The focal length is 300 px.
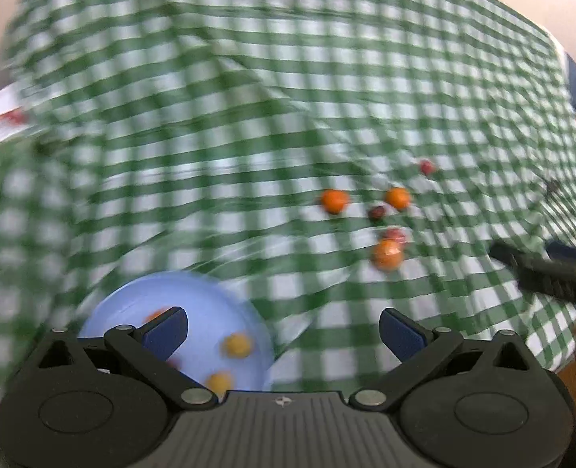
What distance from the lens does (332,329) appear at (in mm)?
307

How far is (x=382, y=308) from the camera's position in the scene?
329 mm

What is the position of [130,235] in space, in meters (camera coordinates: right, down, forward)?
(-0.207, 0.001, 0.352)

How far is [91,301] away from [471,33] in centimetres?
92.5

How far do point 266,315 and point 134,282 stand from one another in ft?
0.487

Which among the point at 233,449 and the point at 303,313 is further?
the point at 303,313

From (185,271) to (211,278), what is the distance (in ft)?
0.104

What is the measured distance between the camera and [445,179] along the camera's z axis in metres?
0.502

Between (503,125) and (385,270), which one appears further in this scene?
(503,125)

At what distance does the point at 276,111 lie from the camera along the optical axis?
426 mm

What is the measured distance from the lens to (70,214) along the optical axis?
32.7 centimetres

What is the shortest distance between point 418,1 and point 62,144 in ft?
2.477

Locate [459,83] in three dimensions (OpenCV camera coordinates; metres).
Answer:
(0.393, -0.347, 0.532)

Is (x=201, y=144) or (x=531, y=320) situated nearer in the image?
(x=531, y=320)

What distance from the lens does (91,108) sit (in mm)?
404

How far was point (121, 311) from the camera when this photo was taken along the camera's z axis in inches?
10.82

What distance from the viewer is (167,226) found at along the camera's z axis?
0.369 m

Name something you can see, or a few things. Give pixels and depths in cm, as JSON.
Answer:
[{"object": "light blue plate", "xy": [215, 303], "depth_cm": 29.8}]
